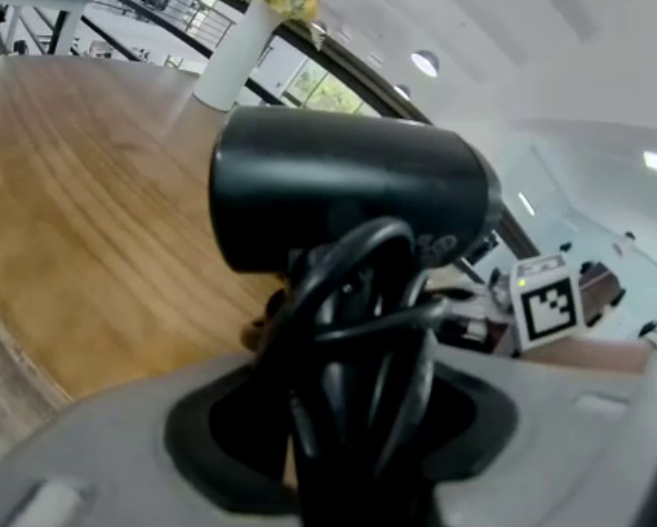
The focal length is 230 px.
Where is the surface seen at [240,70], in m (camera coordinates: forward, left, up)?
(0.358, 0.183, 0.388)

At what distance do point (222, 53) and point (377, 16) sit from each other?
17.127 feet

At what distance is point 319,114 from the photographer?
8.7cm

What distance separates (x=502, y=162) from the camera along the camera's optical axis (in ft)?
9.08

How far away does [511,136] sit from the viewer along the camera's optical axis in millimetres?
2429

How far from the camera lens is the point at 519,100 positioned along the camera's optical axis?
2.15 meters

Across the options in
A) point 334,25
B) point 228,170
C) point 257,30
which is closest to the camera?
point 228,170

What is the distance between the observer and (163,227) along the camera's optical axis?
0.18 m

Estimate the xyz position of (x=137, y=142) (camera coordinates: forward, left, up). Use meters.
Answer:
(0.201, 0.224, 0.133)

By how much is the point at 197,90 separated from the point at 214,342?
1.612 feet

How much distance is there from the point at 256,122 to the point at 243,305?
0.15 metres

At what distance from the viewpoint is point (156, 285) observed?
14.7 centimetres

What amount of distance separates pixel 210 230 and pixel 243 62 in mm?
397

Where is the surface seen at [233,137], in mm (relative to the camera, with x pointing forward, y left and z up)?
(78, 38, 48)

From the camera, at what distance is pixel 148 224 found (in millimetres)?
167

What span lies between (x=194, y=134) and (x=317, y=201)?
333mm

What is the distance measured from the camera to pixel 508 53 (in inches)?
81.35

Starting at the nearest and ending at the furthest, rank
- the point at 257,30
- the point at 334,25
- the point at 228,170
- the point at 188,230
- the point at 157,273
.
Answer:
the point at 228,170
the point at 157,273
the point at 188,230
the point at 257,30
the point at 334,25

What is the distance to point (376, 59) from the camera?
3748 millimetres

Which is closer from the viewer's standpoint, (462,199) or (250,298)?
(462,199)

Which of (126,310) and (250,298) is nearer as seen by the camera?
(126,310)

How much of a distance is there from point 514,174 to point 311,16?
13.581 feet

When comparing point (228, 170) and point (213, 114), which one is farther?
point (213, 114)
